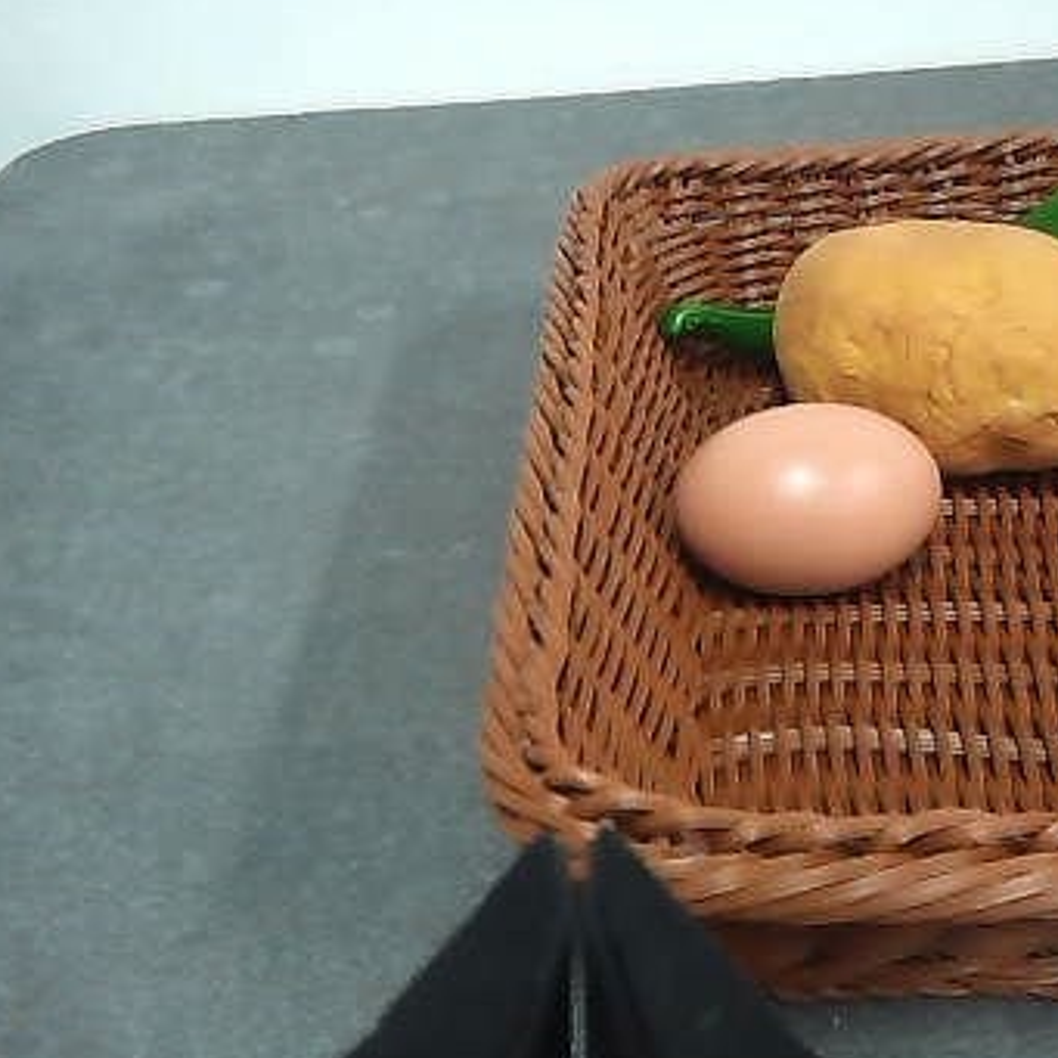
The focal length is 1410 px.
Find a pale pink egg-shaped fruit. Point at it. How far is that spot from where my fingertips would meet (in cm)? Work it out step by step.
Where the fingertips would meet: at (590, 873), depth ≈ 12.3 cm
Pale pink egg-shaped fruit: at (798, 501), depth ≈ 30.4 cm
Forward = object depth - fingertip depth = 30.4 - 12.3 = 18.1 cm
Right of the fingertips ≈ 4.7 cm
Down from the fingertips ≈ -3.7 cm
Total distance = sqrt(forward^2 + right^2 + down^2) = sqrt(18.1^2 + 4.7^2 + (-3.7)^2) = 19.1 cm
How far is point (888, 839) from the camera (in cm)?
19.6
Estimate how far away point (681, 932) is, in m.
0.102
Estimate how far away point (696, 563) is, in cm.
33.4
